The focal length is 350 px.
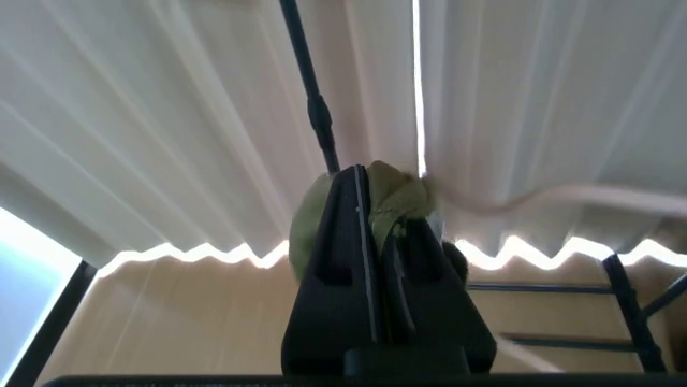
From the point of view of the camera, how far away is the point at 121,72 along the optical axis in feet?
2.432

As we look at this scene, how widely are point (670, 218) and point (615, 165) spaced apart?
0.978ft

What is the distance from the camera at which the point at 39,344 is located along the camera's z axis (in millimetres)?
1313

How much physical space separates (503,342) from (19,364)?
164.0cm

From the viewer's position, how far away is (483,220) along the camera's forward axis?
1037 millimetres

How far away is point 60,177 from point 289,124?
30.25 inches

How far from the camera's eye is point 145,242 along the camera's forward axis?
138.2 cm

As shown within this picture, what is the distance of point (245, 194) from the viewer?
105.6cm

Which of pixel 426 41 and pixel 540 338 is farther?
pixel 540 338

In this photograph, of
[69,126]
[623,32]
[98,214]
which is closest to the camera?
[623,32]

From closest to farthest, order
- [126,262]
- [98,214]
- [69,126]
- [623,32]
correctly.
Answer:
[623,32]
[69,126]
[98,214]
[126,262]

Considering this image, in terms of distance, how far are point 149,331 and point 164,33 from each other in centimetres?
111.9

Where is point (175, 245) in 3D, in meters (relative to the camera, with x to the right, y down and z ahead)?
(-0.642, 0.212, 1.385)

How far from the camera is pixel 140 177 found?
1035 millimetres

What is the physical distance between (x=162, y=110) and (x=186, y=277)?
2.754ft

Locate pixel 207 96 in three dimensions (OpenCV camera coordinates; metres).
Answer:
(-0.284, -0.204, 0.764)

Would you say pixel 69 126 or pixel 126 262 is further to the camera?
pixel 126 262

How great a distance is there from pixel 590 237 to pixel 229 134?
1.043m

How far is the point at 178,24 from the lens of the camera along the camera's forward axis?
0.633 m

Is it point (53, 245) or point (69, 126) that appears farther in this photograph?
point (53, 245)

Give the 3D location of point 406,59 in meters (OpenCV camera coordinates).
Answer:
(0.120, -0.239, 0.646)

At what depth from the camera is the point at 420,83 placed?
2.204 feet

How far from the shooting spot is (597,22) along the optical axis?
0.571m
